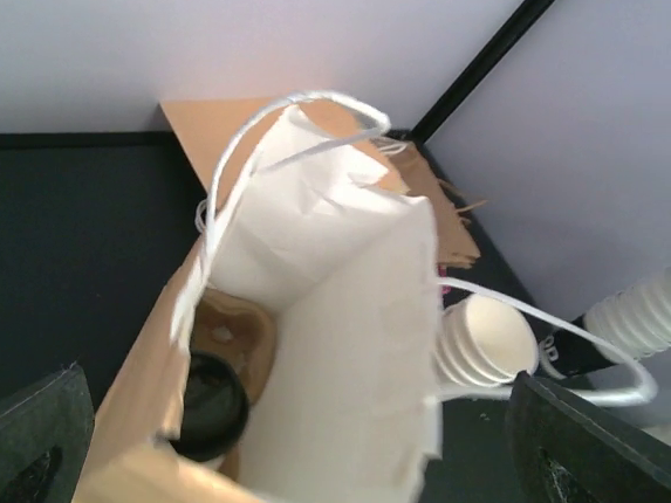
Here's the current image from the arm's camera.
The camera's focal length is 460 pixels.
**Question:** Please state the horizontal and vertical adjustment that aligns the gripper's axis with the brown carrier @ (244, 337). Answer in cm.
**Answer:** It's 5.9 cm left and 21.8 cm down in the gripper's frame.

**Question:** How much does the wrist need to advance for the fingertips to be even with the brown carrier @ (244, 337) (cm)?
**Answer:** About 30.5 cm, forward only.

